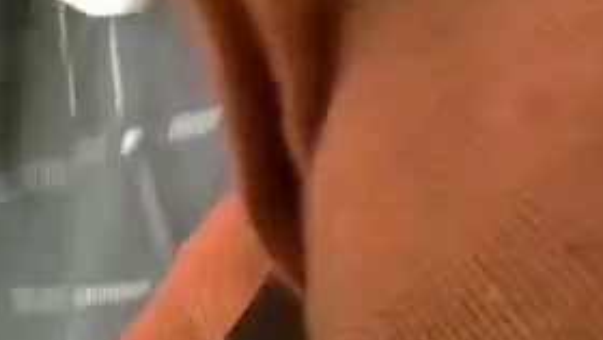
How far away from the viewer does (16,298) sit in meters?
0.221

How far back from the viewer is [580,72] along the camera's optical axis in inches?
2.75

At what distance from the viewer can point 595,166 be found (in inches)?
2.59

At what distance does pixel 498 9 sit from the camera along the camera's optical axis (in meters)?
0.076

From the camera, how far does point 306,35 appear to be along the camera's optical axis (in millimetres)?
90

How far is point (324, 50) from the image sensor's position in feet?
0.296

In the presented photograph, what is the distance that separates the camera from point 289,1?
0.090m

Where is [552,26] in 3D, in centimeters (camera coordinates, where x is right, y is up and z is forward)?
(2.6, 1.5, 7.3)

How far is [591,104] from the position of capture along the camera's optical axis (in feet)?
0.224

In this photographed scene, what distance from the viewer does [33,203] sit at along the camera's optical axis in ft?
0.711

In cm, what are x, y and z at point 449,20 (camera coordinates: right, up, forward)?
(1.6, 1.7, 7.8)
